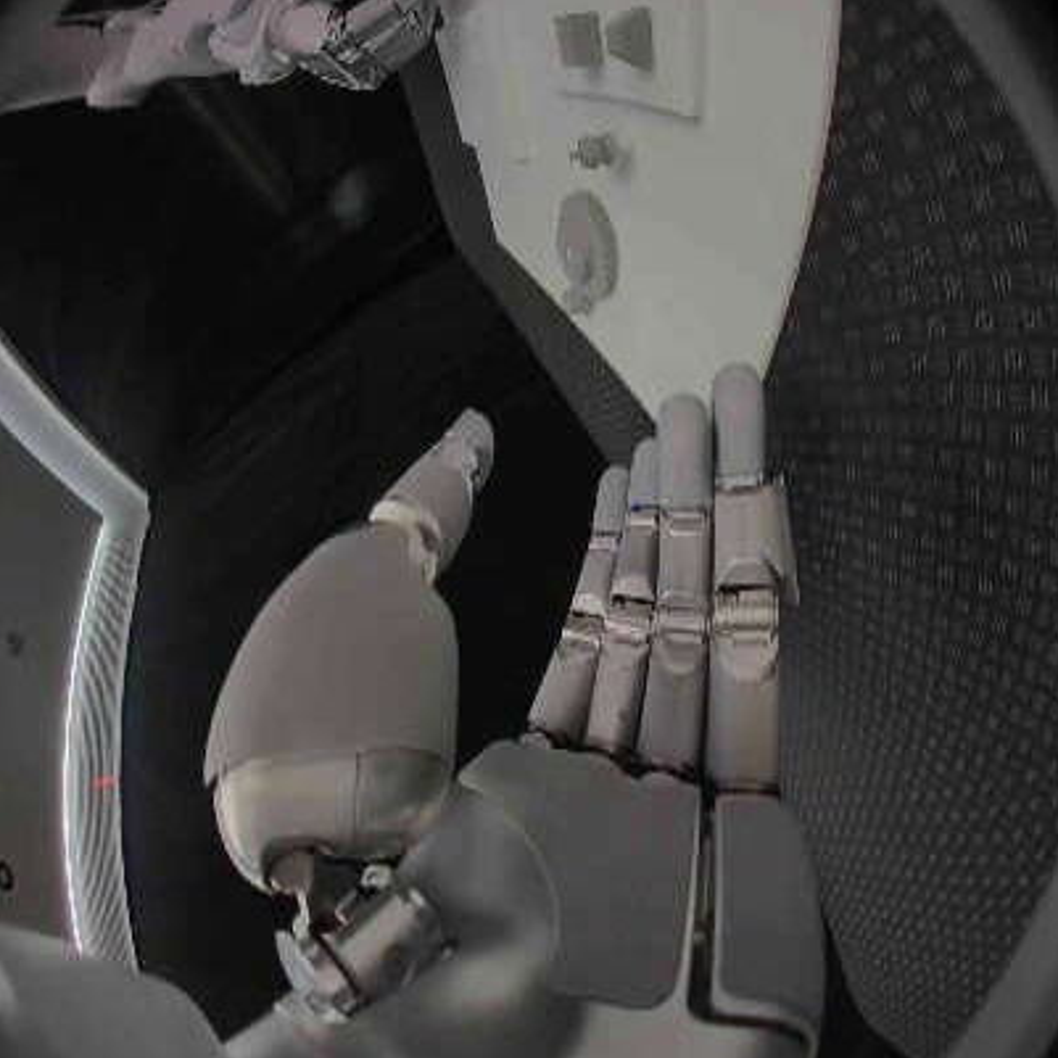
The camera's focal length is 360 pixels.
Based on the photo, the length of the disc is estimated at 3 inches.
The camera sees the disc at a depth of 7 inches.
